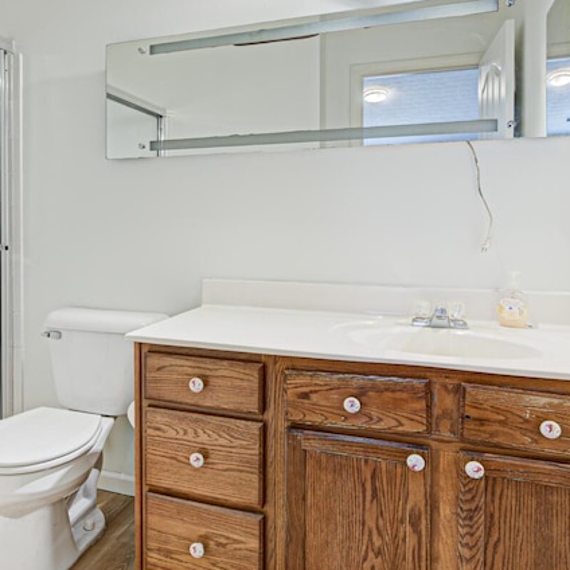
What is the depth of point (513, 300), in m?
1.75
